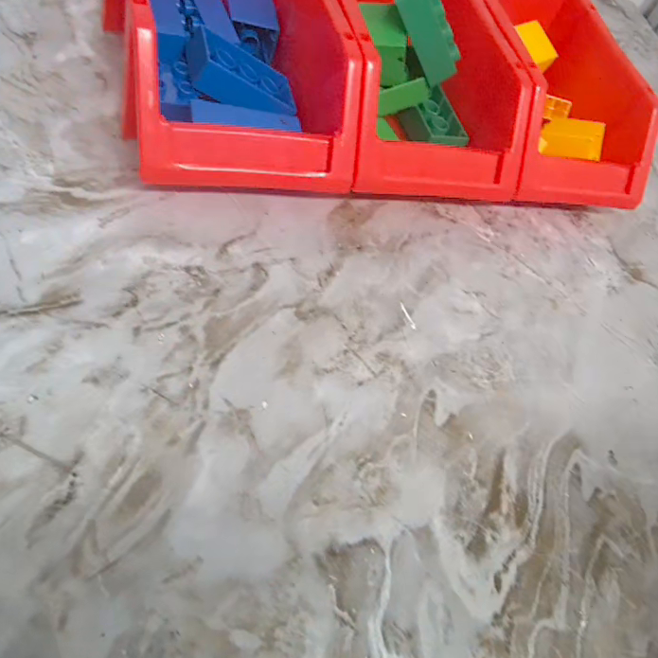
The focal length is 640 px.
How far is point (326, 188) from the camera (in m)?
0.365
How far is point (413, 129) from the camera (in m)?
0.440
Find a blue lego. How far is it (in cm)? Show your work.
Pixel: (208, 113)
Opposite edges: (192, 111), (297, 120)
Apparent size = sqrt((297 - 192)**2 + (120 - 111)**2) = 105 px
Real size ~ 6.0 cm
Depth = focal length * real size / apparent size = 640 * 6.0 / 105 = 36.6 cm
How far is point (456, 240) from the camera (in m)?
0.427
